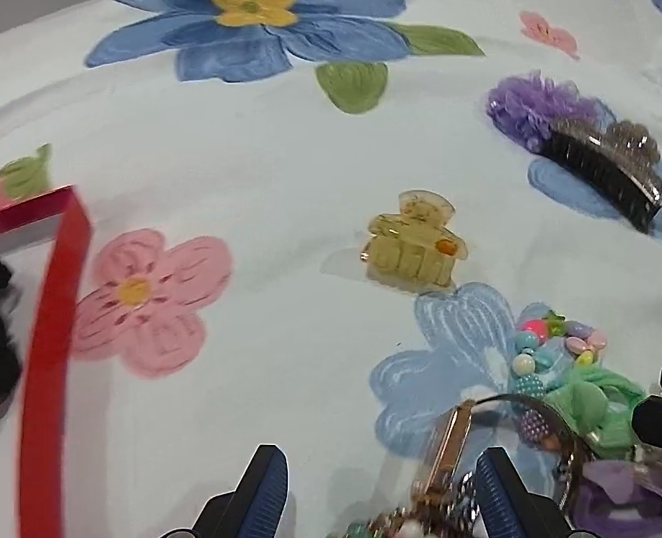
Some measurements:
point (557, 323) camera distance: 7 inches
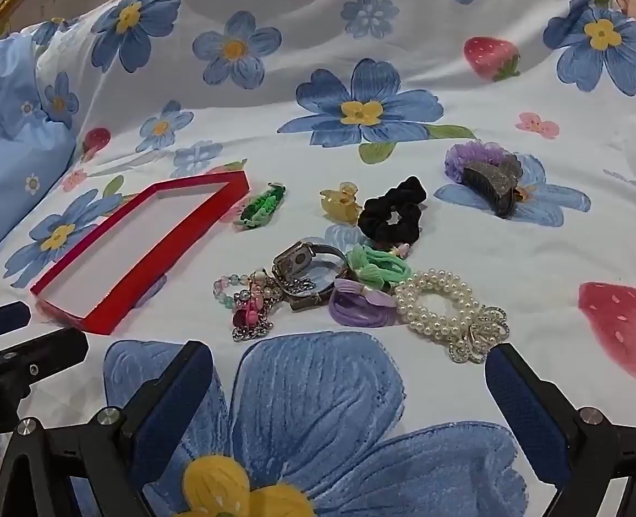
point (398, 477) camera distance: 5 inches
